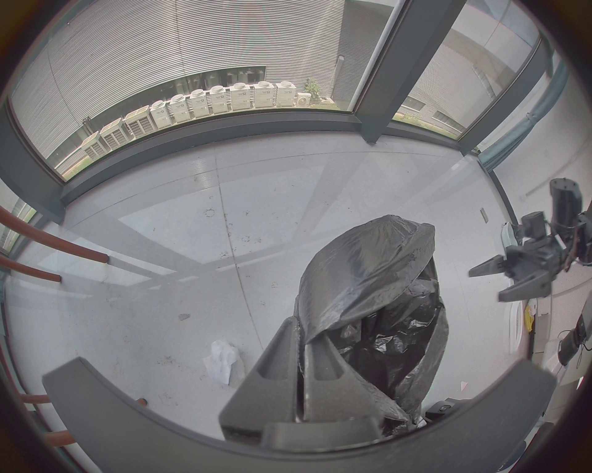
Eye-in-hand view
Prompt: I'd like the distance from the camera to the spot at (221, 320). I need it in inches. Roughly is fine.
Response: 13 in

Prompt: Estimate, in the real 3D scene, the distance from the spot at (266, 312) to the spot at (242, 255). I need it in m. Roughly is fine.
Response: 0.15 m

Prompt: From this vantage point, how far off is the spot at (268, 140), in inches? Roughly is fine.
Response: 21 in

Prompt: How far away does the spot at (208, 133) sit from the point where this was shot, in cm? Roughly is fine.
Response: 44 cm

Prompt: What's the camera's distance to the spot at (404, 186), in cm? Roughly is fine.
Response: 59 cm

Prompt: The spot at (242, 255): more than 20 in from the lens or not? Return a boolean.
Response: false

